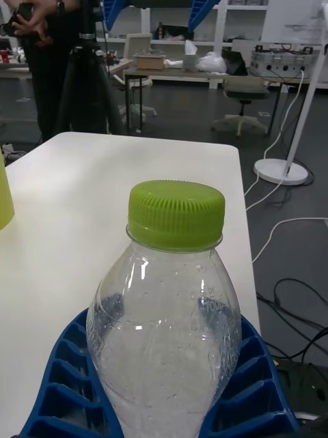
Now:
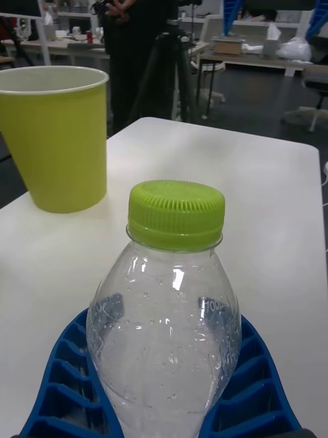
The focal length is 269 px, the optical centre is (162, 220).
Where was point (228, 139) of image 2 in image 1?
[151, 147]
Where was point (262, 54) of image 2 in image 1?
[183, 68]
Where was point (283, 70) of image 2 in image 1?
[207, 83]
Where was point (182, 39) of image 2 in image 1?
[97, 53]
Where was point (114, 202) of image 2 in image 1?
[22, 226]
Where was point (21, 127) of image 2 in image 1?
out of view
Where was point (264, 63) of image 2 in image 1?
[186, 76]
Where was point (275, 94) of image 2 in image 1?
[202, 105]
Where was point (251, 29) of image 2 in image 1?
[172, 47]
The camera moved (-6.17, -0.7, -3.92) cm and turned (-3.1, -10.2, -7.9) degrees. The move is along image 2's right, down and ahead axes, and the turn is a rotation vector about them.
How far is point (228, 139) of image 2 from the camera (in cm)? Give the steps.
Match in image 1: (151, 147)
Lens distortion: small
Corrected for the turn = (151, 147) rotated by (3.1, 10.2, 7.9) degrees = (211, 133)
Shift in x = 211 - 228 = -17 px
Pixels from centre = 211 - 162 = 49 px
Depth = (focal length × move right - pixels from centre × move ahead) / shift = (269 × (-6.17) - 49 × (-3.92)) / (-17) = (-1659.73 - (-192.08)) / (-17) = -1467.65 / (-17) = 86.3 cm
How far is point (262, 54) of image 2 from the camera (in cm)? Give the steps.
Match in image 1: (183, 68)
Lens distortion: small
Corrected for the turn = (183, 68) rotated by (3.1, 10.2, 7.9) degrees = (257, 50)
Shift in x = 257 - 262 = -5 px, too small to triangulate
Depth ≈ 238.9 cm
